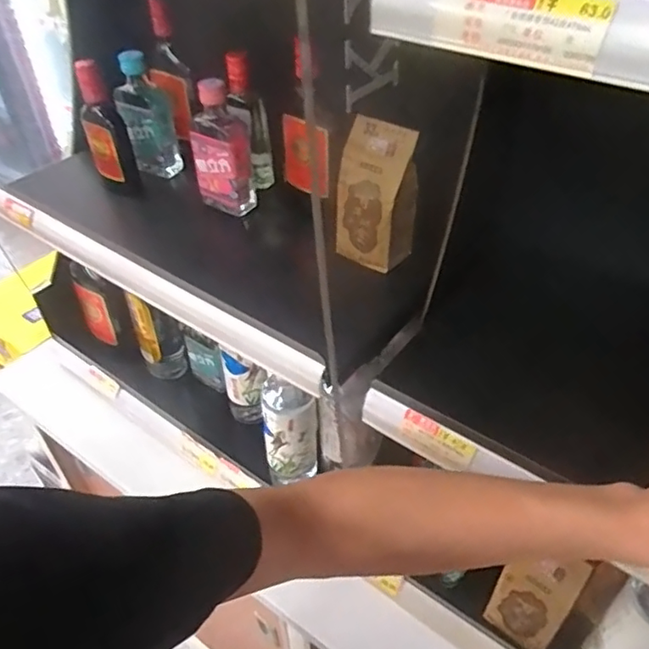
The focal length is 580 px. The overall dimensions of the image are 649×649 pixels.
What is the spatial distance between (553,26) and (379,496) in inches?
11.29

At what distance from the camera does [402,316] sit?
1.878 feet

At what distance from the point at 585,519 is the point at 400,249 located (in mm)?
346

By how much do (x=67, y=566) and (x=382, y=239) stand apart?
1.338 ft

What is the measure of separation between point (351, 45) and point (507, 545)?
31.3 cm

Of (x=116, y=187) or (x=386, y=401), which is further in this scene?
(x=116, y=187)

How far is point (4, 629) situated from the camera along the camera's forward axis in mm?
239

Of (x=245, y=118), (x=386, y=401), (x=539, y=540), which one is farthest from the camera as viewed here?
(x=245, y=118)

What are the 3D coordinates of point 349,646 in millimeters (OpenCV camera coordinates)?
(29, 367, 668)

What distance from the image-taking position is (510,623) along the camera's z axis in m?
0.604

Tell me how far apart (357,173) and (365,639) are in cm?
51.8

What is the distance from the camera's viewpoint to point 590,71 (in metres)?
0.235

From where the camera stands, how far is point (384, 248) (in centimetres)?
58.5

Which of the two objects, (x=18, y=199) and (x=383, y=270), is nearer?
(x=383, y=270)

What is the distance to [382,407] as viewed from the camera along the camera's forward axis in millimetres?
487

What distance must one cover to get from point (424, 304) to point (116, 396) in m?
0.500

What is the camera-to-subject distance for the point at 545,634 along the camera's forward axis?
0.579 m

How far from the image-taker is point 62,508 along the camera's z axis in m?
0.292

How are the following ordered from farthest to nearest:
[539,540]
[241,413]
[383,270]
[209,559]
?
[241,413] > [383,270] > [539,540] > [209,559]

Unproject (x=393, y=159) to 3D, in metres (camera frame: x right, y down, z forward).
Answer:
(0.066, -0.158, 0.541)

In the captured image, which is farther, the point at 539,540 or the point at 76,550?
the point at 539,540

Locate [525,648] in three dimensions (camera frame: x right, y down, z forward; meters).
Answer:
(0.210, 0.337, 0.601)

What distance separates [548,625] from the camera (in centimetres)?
56.8
